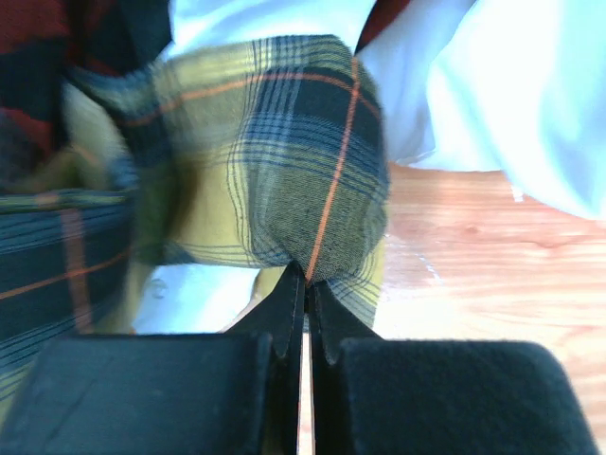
The depth of the surface at (530, 191) is 0.143 meters.
The depth of the surface at (552, 438) is 0.029 meters.
The depth of the surface at (564, 300) is 0.271 meters.
